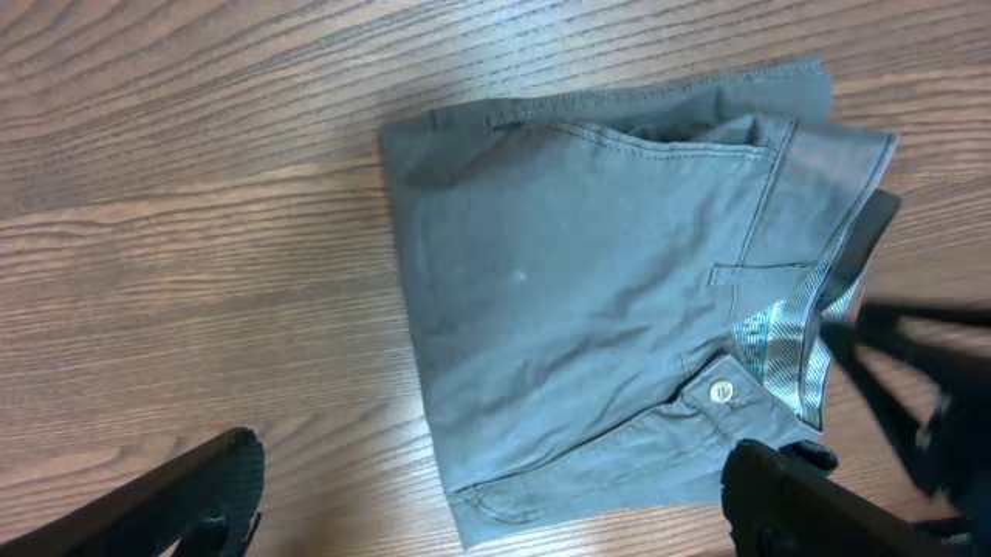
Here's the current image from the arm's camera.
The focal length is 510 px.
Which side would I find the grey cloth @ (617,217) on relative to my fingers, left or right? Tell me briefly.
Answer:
The answer is right.
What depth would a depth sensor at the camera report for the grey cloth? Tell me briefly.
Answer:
Roughly 30.4 centimeters from the viewpoint.
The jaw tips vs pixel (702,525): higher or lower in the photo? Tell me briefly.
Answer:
The jaw tips are higher in the photo.
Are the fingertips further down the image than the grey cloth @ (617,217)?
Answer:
Yes.
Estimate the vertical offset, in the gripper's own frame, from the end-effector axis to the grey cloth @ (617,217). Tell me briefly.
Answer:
Go 2.8 centimeters down.
